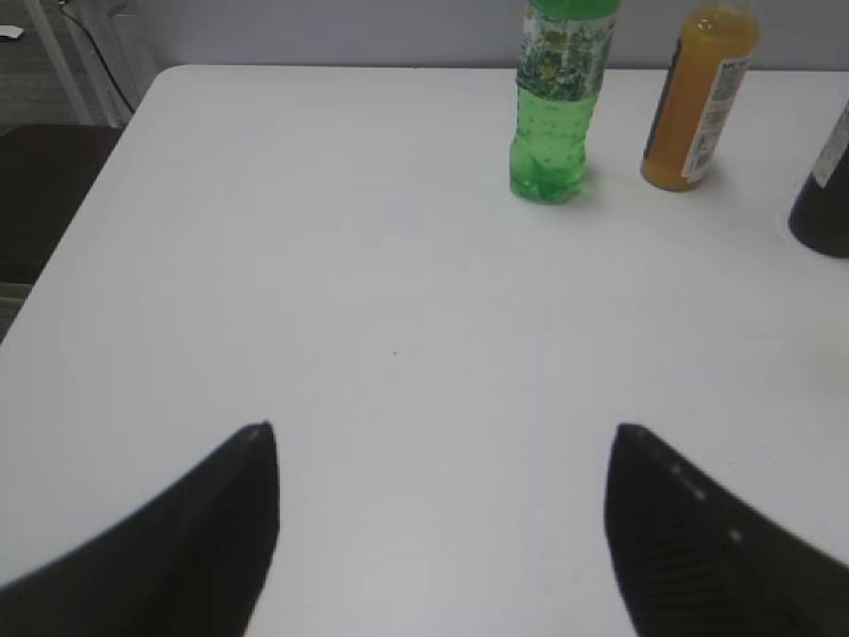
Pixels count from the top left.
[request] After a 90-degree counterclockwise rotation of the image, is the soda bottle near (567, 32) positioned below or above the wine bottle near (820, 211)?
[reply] Below.
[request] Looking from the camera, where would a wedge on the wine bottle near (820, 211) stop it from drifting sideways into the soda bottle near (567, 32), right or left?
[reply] Left.
